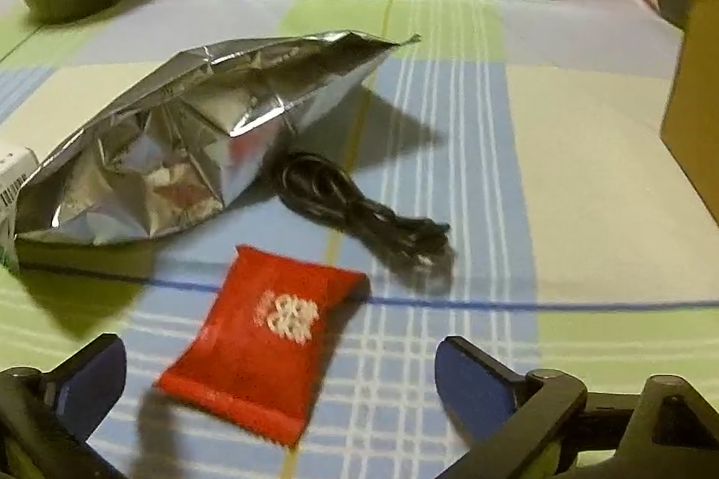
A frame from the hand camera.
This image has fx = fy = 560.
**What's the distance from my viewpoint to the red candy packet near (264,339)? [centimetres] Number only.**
16.3

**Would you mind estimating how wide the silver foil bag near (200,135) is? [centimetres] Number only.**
5.9

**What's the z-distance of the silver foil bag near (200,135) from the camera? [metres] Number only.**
0.202

